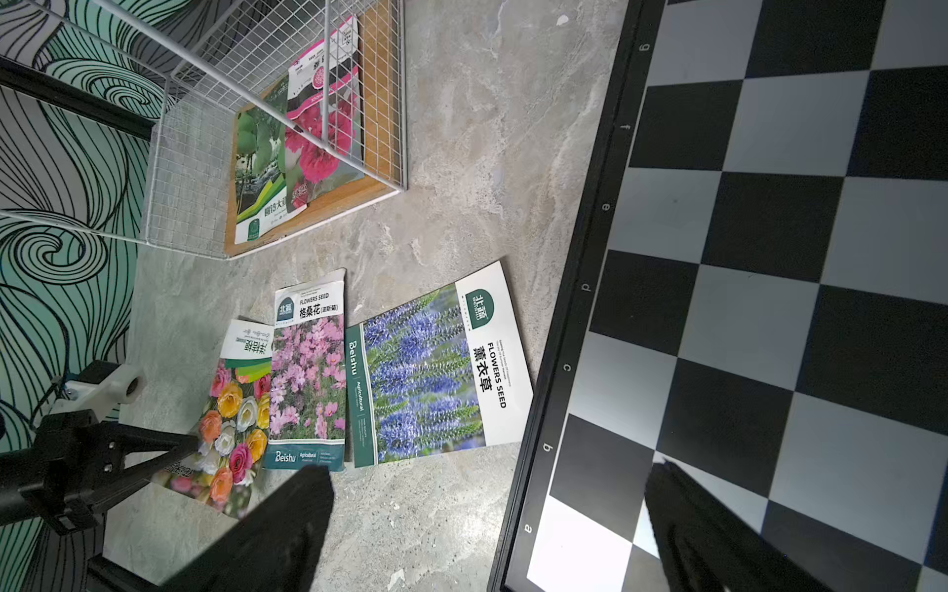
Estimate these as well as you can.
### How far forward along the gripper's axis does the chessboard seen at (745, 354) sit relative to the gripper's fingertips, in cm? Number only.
5.1

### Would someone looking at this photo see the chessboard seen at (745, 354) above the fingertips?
yes

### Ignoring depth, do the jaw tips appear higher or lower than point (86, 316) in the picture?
lower

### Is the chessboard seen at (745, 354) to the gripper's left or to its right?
right

